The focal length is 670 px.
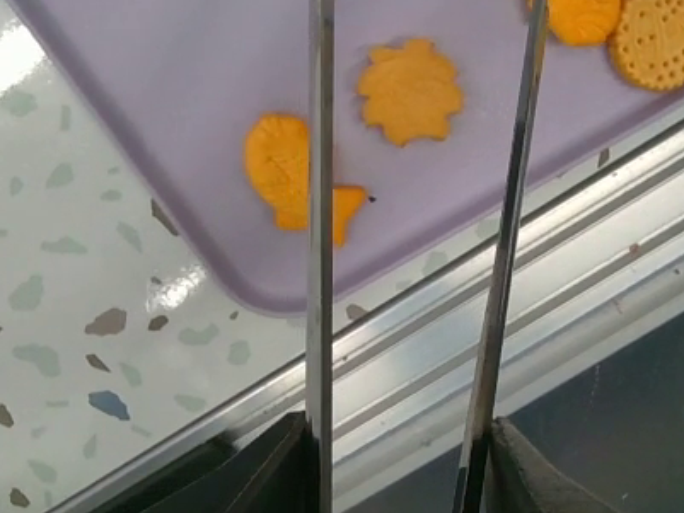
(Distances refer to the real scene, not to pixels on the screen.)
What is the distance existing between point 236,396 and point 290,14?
7.09 inches

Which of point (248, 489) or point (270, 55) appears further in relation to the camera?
point (270, 55)

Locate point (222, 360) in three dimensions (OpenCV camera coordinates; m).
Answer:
(-0.058, 0.051, 0.333)

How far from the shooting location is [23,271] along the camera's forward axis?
1.042 feet

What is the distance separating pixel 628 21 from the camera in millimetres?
276

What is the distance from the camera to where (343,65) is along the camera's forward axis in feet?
0.951

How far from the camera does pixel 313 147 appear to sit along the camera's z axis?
0.925 feet

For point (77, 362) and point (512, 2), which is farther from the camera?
point (77, 362)

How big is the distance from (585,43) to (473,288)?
122 mm

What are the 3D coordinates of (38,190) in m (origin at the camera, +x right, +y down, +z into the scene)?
(-0.129, -0.027, 0.307)

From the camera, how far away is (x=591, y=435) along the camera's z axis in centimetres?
34.7

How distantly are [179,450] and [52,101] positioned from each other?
6.88 inches

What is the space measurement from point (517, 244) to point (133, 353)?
192mm

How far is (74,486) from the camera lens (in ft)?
1.156

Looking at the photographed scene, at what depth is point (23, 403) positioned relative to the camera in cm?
33.7

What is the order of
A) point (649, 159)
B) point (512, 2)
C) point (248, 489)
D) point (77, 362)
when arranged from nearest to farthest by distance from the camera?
point (248, 489)
point (512, 2)
point (649, 159)
point (77, 362)

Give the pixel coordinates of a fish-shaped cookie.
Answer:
(287, 167)

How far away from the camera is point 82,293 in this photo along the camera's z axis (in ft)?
1.055
